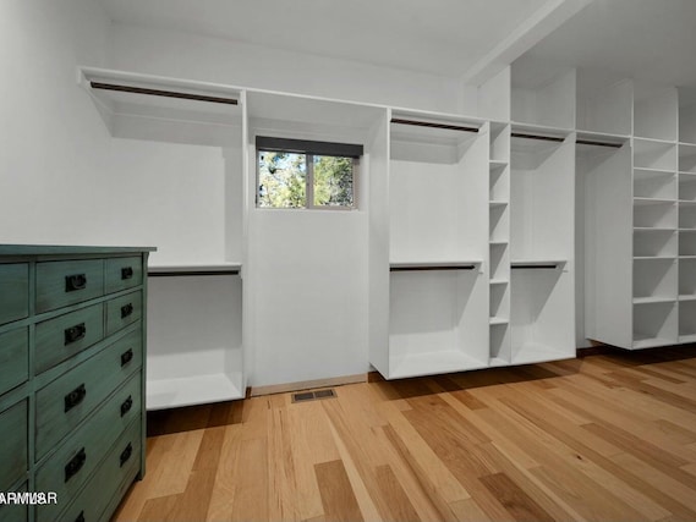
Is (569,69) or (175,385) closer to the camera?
(175,385)

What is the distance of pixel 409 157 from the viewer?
2.44 meters

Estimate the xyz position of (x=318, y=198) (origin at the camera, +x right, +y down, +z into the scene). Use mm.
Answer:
(-228, -487, 2344)

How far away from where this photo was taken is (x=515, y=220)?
8.88 feet

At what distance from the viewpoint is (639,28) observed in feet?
6.69

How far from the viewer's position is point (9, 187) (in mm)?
1161

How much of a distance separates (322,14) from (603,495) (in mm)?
2907

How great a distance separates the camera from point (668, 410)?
1.93 meters

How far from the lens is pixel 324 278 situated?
2283 millimetres

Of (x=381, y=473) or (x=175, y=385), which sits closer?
(x=381, y=473)

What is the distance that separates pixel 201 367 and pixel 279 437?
77 centimetres

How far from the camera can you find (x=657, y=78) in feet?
8.69

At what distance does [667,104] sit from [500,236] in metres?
2.32

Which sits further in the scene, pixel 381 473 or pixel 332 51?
pixel 332 51

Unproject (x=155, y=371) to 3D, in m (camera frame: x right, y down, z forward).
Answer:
(-1.28, 0.73, 2.00)

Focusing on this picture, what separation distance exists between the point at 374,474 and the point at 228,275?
4.90 feet

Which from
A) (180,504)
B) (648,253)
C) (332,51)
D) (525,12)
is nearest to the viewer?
(180,504)

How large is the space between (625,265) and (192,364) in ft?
12.0

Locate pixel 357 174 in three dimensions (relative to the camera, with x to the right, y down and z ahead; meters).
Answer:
(0.08, -0.70, 2.41)

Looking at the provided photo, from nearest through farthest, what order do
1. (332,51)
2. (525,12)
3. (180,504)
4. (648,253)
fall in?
1. (180,504)
2. (525,12)
3. (332,51)
4. (648,253)

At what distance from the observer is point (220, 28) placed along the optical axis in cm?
201

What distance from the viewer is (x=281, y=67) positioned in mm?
2213

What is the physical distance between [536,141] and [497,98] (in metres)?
0.52
